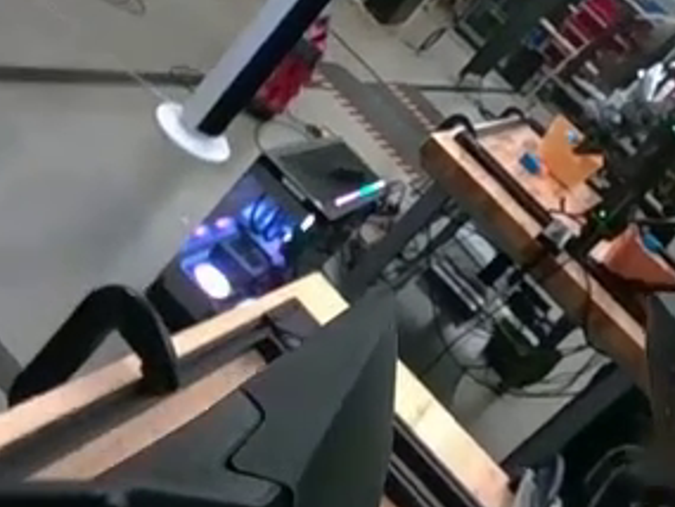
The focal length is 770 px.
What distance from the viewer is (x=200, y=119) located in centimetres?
274.2

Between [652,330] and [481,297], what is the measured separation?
8.830 feet

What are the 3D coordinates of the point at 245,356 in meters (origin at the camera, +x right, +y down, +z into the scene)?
(-0.077, 0.089, 0.700)

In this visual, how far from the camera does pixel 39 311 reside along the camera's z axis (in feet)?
5.989

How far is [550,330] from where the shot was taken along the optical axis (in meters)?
2.905

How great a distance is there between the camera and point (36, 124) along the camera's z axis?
2.304 m

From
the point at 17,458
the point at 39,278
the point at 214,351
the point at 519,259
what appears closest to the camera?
the point at 17,458

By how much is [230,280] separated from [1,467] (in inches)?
57.58

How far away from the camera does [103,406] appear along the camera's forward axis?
21.72 inches

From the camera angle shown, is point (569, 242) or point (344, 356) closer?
point (344, 356)

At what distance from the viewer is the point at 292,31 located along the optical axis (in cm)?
256.7

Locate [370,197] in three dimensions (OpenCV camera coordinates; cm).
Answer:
(9.2, -14.6, 200.4)

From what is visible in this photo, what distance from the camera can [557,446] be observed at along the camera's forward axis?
167.0 cm

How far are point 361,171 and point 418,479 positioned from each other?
1.455m

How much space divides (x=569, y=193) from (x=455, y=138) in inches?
19.27

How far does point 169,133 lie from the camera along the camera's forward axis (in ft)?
8.963

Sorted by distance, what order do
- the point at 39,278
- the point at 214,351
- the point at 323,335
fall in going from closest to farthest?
the point at 323,335 → the point at 214,351 → the point at 39,278

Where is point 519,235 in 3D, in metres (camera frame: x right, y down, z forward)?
(0.392, -0.038, 1.607)

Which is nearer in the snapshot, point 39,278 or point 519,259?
point 519,259

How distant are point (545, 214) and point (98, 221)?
1195mm

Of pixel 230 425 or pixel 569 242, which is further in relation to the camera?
pixel 569 242

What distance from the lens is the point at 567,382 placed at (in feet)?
9.231

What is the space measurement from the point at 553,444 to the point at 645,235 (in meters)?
0.536
